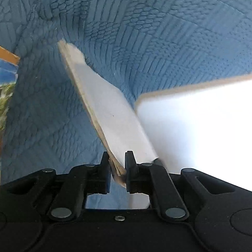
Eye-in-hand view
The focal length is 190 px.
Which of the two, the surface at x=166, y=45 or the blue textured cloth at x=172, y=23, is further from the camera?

The surface at x=166, y=45

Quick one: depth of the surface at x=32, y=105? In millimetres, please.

249 millimetres

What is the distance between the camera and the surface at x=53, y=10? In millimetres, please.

259 millimetres

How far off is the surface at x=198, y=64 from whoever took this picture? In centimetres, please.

43.0 centimetres

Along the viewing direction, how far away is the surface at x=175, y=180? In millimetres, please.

95 millimetres

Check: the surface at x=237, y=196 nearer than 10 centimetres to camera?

Yes

